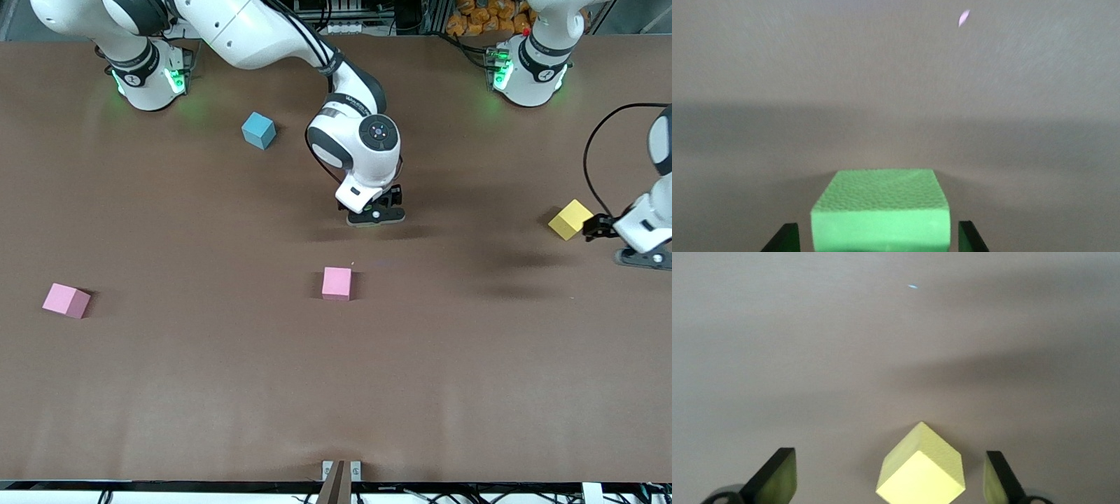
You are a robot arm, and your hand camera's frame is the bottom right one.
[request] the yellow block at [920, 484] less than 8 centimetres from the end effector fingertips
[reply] no
